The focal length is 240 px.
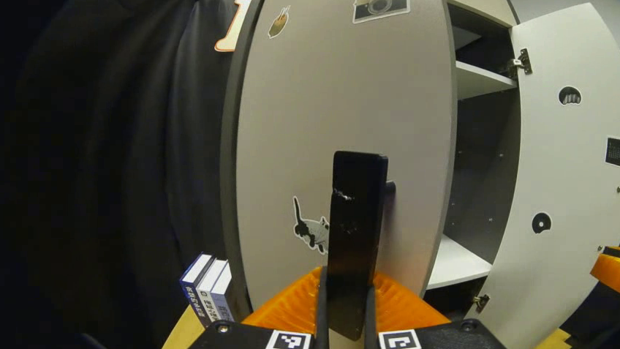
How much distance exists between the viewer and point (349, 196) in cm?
11.0

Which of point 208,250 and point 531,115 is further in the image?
point 208,250

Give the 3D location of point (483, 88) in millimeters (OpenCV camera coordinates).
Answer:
(341, -198, 342)

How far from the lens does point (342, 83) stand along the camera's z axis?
0.139 m

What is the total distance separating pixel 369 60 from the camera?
0.127 m

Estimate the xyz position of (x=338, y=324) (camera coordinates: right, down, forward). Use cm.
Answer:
(1.3, 10.8, 11.9)

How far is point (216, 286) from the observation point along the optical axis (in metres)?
0.320

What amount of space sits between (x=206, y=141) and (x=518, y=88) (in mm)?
715

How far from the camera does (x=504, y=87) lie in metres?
0.297

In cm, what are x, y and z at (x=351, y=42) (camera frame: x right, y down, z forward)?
(2.5, -10.1, 13.3)

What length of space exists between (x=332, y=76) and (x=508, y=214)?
1.399 feet

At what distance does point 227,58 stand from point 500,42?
0.660m

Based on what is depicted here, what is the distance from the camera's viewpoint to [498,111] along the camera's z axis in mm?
337

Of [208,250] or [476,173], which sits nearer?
[476,173]

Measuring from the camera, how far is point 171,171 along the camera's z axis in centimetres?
57.4

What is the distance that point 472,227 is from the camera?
43.2 cm

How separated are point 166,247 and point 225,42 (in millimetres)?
661

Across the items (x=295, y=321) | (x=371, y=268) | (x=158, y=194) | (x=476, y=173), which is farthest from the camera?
(x=158, y=194)

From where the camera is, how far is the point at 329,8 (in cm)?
14.0

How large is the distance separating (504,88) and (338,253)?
45.9 centimetres

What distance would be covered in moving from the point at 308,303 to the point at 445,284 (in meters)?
0.404

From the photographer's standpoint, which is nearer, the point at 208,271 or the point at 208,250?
the point at 208,271

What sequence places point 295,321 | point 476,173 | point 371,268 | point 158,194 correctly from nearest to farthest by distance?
point 295,321
point 371,268
point 476,173
point 158,194
